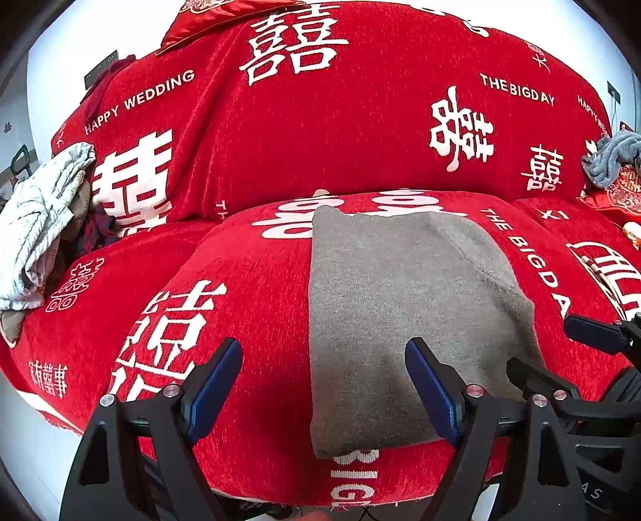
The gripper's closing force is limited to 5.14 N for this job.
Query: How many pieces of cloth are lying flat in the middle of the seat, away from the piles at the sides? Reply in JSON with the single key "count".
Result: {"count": 1}
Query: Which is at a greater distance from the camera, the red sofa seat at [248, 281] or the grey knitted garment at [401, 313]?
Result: Between the red sofa seat at [248, 281] and the grey knitted garment at [401, 313], the greater distance from the camera belongs to the red sofa seat.
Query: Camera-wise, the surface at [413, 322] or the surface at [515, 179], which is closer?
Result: Comparing the surface at [413, 322] and the surface at [515, 179], the smaller distance from the camera belongs to the surface at [413, 322].
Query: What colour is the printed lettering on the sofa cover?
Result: White
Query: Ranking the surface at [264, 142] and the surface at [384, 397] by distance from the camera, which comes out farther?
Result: Of the surface at [264, 142] and the surface at [384, 397], the camera is farther from the surface at [264, 142].
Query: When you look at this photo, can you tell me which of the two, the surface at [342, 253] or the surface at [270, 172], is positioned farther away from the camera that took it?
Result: Of the pair the surface at [342, 253] and the surface at [270, 172], the one farther out is the surface at [270, 172].
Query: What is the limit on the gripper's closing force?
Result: 5.14 N
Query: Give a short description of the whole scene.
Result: A sofa is draped in a cover printed with Chinese characters and English wedding phrases. A piece of fabric is laid out on the seat, and more cloth is piled at both sides. Dark gripper parts reach in from the bottom of the view.
